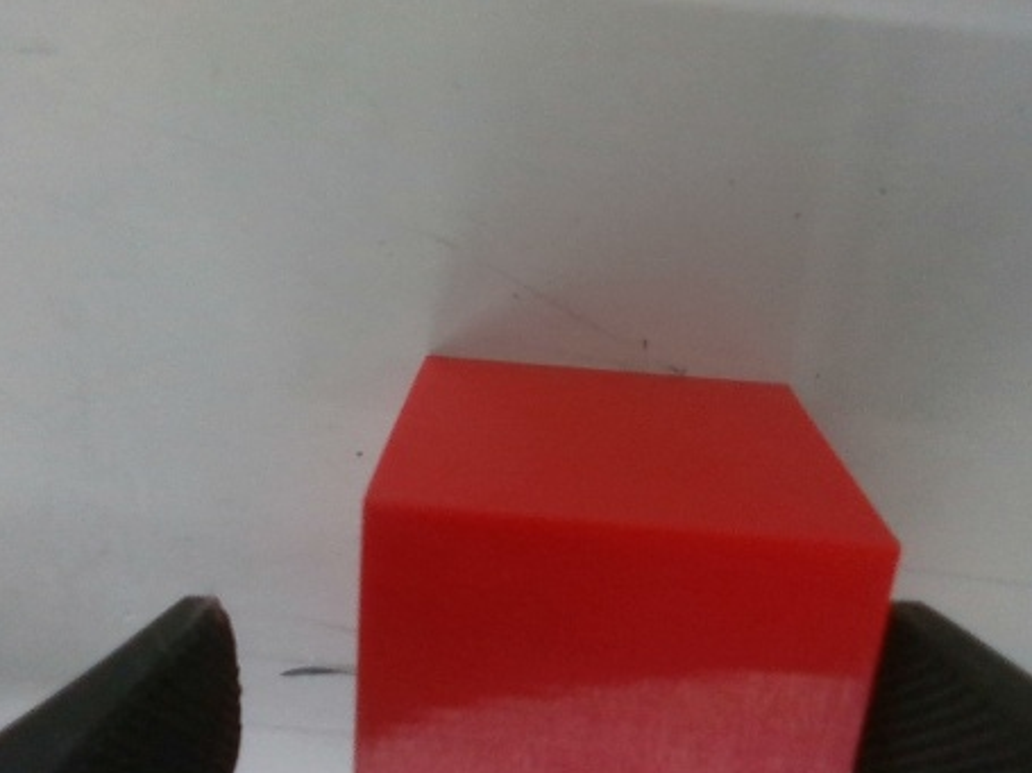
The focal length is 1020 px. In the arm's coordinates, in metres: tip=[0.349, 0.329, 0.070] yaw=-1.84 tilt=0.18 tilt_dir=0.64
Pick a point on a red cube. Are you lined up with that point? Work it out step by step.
Red cube: at (622, 561)
Going straight down, the gripper lands at: (546, 675)
Error right in the picture ~ 0.008 m
Error up in the picture ~ 0.020 m
Picture right, in the arm's axes = (cos(yaw), sin(yaw)) = (cos(-1.84), sin(-1.84)) = (-0.266, -0.964)
Picture up, in the arm's axes = (-sin(yaw), cos(yaw)) = (0.964, -0.266)
Move = error right * picture right + error up * picture up = 0.008 * (-0.266, -0.964) + 0.020 * (0.964, -0.266) = (0.017, -0.013) m
Goal = tip + move = (0.349, 0.329) + (0.017, -0.013) = (0.366, 0.316) m
Distance to move = sqrt(0.017**2 + (-0.013)**2) = 0.021 m
Lined up (within 0.02 m)? 0.021 >= 0.02, so no
